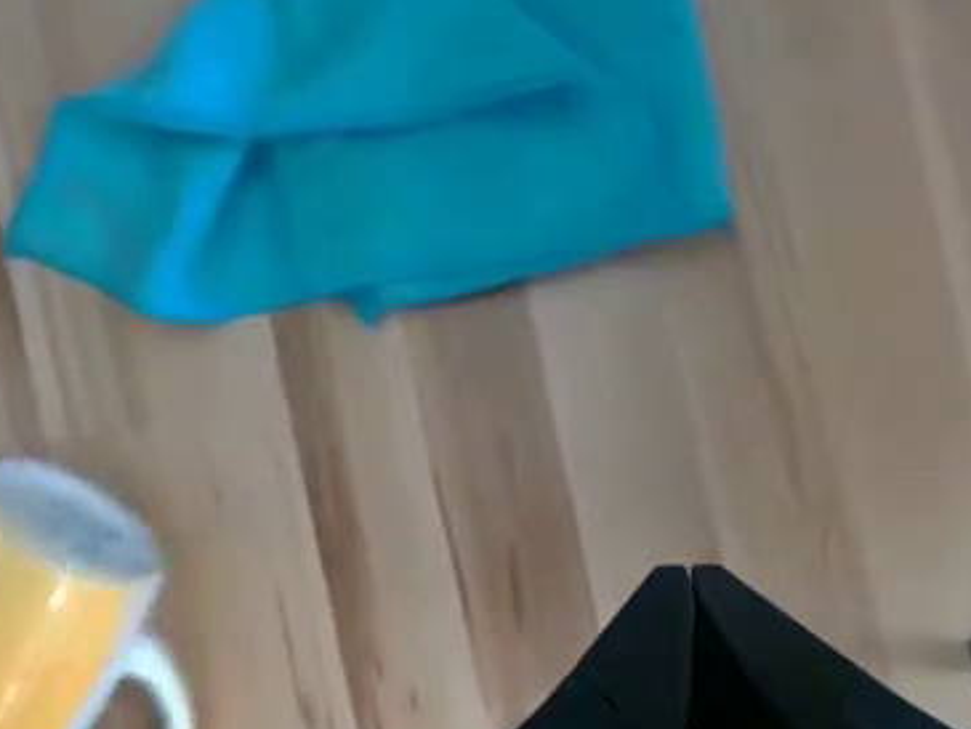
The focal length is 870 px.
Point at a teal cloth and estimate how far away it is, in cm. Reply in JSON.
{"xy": [389, 142], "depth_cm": 27.1}
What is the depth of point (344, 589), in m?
0.289
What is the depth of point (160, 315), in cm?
28.0
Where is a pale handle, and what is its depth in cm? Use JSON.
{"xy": [147, 666], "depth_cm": 28.5}
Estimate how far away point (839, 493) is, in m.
0.278
